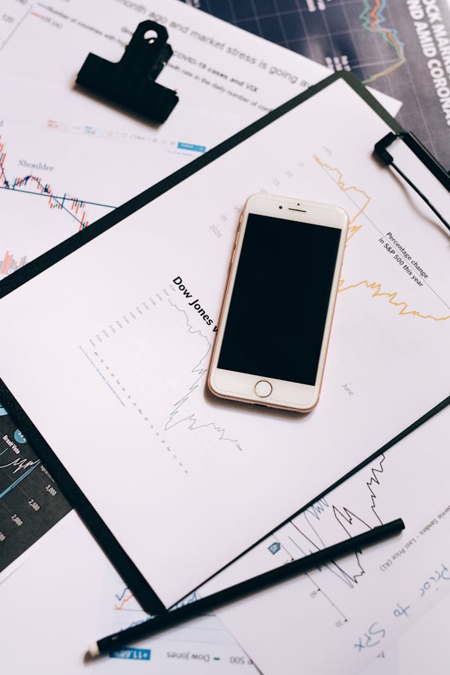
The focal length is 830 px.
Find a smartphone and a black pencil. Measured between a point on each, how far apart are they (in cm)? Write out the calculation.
Smartphone: pixel (278, 303), depth ≈ 53.5 cm
Black pencil: pixel (242, 588), depth ≈ 50.8 cm
Offset across the image ≈ 17.7 cm
Depth offset = 53.5 − 50.8 = 2.7 cm
Distance = √(offset across the image² + depth offset²) = √(17.7² + 2.7²) = 17.9 cm
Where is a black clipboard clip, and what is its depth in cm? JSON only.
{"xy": [134, 74], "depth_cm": 56.6}
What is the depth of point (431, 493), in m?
0.525
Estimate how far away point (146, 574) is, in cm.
51.0
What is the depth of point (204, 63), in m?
0.582
